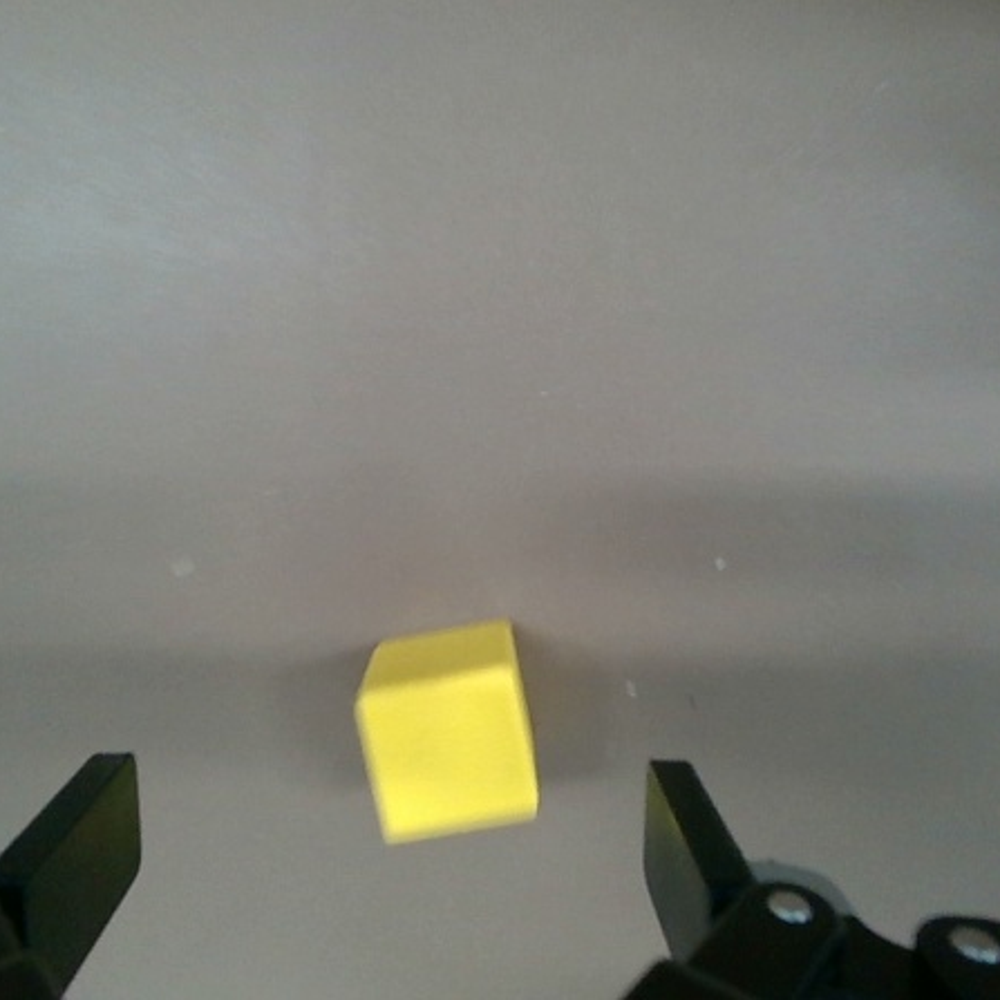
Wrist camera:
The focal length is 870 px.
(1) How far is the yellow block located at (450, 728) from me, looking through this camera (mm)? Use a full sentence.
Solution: From the lens, the yellow block located at (450, 728) is about 267mm away.
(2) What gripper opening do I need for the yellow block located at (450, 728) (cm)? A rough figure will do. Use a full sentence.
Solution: The real-world width of the yellow block located at (450, 728) is close to 5cm.
